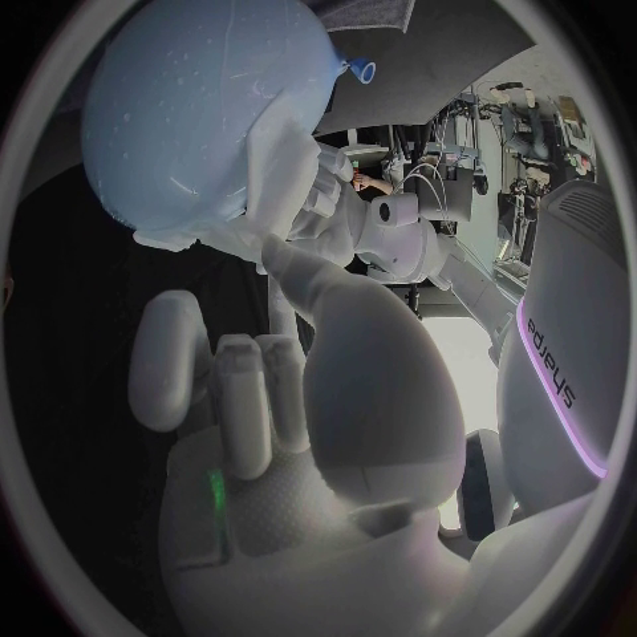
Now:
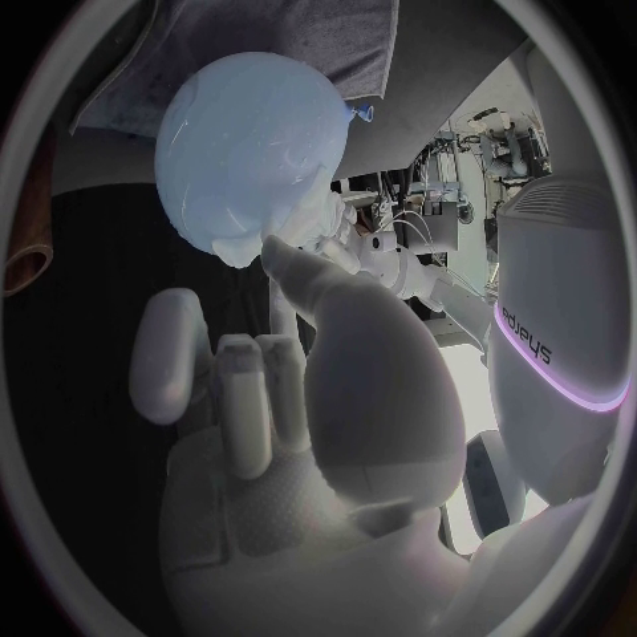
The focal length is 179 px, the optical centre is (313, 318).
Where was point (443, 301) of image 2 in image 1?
[453, 280]
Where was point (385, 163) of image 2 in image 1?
[401, 116]
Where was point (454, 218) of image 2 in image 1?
[469, 186]
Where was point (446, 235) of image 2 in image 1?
[459, 203]
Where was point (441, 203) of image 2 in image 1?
[456, 168]
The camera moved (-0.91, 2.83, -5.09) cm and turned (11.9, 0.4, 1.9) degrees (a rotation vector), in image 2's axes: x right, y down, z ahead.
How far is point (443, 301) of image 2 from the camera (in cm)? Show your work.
Same point in image 1: (453, 280)
Lens distortion: too large to triangulate
Depth by eye ≈ 46.3 cm
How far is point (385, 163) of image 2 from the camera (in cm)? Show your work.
Same point in image 1: (401, 116)
Lens distortion: too large to triangulate
Depth by eye ≈ 50.0 cm
